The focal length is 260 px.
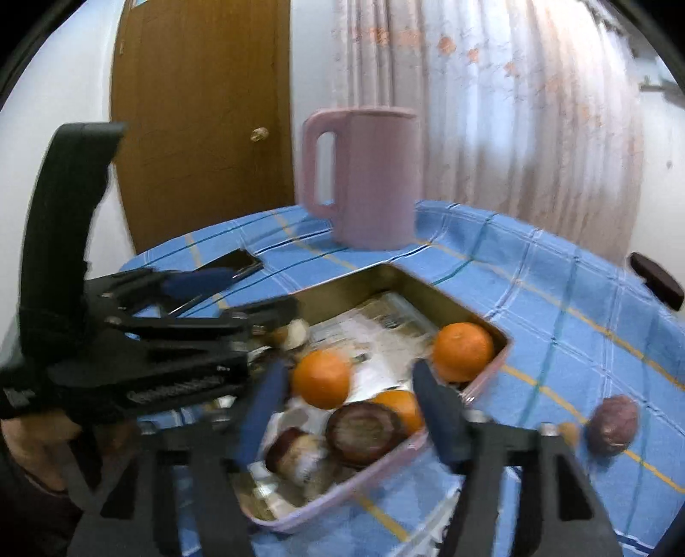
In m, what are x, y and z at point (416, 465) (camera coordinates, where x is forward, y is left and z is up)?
(0.135, -0.044, -0.106)

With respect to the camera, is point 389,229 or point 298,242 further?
point 298,242

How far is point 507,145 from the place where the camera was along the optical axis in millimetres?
867

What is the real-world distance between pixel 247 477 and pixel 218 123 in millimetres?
1084

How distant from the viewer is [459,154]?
35.38 inches

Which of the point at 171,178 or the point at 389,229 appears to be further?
the point at 171,178

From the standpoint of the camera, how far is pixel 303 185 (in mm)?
343

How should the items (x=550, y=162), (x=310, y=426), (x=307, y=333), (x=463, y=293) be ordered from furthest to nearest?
(x=550, y=162) > (x=463, y=293) > (x=307, y=333) > (x=310, y=426)

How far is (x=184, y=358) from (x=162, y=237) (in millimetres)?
1126

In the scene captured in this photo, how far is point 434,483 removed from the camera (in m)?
0.122

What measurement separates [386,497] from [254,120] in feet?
3.655

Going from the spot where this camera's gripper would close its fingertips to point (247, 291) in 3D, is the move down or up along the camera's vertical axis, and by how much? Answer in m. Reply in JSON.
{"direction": "up", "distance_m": 0.040}

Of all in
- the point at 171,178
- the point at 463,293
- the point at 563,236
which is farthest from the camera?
the point at 563,236

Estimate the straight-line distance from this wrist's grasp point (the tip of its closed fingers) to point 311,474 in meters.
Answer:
0.059

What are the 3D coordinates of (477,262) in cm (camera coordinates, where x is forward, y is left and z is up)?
(34.6, -19.1, 4.7)

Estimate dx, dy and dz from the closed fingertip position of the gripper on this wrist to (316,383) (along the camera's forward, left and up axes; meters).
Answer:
(0.000, 0.016, -0.009)

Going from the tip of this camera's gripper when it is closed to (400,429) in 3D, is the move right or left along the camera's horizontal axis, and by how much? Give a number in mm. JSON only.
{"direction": "right", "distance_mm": 25}

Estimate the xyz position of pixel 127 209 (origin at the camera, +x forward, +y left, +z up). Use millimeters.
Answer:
(772, 908, 356)

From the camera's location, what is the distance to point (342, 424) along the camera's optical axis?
4.52 inches

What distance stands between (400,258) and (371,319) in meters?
0.143

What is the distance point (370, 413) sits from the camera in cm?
11.7

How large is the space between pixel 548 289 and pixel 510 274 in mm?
61

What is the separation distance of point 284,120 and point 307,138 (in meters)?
0.740

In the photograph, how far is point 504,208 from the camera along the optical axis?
1048mm

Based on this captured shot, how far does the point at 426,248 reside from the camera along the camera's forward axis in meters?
0.392

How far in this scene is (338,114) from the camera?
11.56 inches

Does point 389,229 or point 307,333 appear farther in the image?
point 389,229
